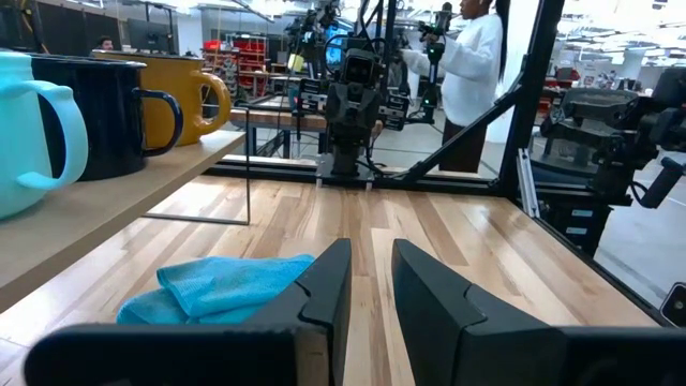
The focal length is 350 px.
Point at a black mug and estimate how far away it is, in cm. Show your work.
Pixel: (103, 80)
Edge pixels: (92, 58), (141, 169)
Apparent size = √((141 − 92)² + (169 − 58)²) = 121 px
True size ≈ 9.3 cm
Distance from the camera = focal length × true size ÷ apparent size = 350 × 9.3 ÷ 121 = 26.9 cm
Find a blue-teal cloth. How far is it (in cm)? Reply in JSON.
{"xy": [218, 288], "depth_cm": 32.2}
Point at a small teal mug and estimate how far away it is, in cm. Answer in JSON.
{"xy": [25, 159], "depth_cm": 19.1}
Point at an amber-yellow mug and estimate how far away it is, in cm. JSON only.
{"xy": [173, 74], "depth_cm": 35.9}
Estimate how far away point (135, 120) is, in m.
0.290
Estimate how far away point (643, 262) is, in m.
2.199
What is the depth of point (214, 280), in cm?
33.9
